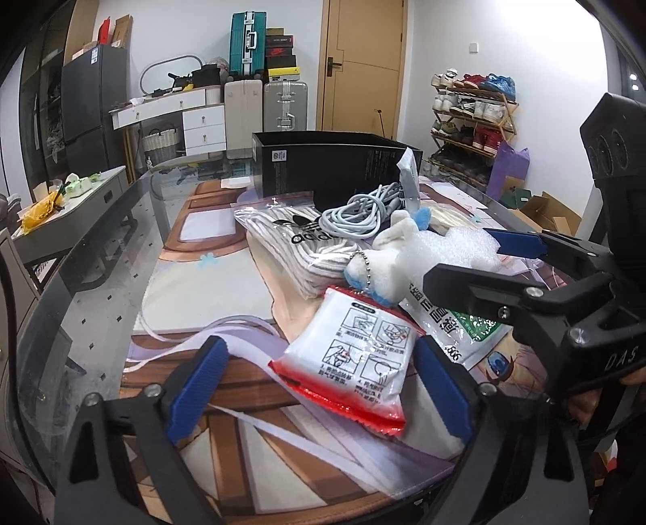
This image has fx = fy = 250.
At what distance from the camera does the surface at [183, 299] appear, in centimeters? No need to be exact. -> 15
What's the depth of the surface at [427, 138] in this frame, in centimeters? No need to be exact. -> 202
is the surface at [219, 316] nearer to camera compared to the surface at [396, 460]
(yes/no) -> No
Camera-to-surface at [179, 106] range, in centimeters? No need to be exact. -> 136
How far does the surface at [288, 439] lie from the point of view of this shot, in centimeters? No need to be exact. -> 9
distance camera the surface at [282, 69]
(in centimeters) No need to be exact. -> 148
